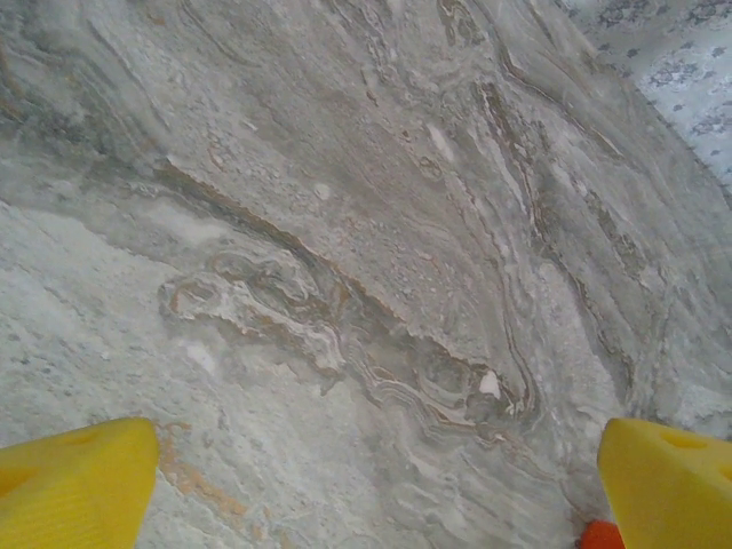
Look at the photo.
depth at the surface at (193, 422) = 20.7 cm
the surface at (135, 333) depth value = 19.9 cm
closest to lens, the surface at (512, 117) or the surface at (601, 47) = the surface at (512, 117)
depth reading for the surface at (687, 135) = 62.1 cm
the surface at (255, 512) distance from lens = 21.5 cm
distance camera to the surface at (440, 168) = 32.9 cm
